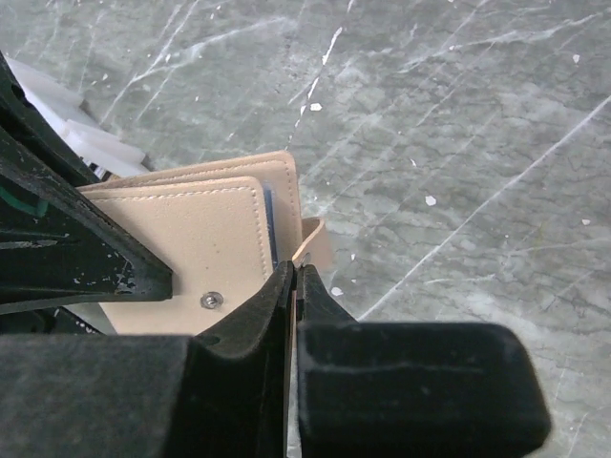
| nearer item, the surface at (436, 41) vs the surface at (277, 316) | The surface at (277, 316) |
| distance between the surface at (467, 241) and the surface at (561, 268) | 0.06 m |
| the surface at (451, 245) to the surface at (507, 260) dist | 0.04 m |
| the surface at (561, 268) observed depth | 0.24 m |
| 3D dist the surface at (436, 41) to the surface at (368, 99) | 0.06 m |
